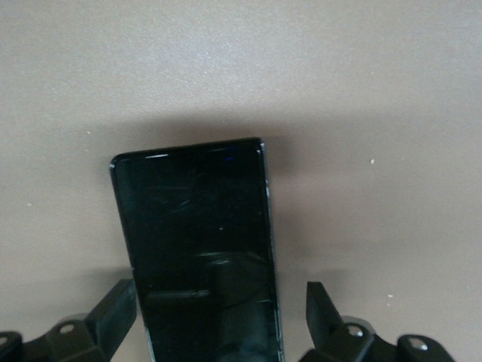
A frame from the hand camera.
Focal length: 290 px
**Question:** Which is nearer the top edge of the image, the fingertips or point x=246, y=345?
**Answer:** The fingertips.

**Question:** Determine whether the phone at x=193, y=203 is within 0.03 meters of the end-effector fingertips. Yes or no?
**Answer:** No.

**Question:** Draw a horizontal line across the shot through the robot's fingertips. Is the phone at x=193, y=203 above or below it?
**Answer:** Above.

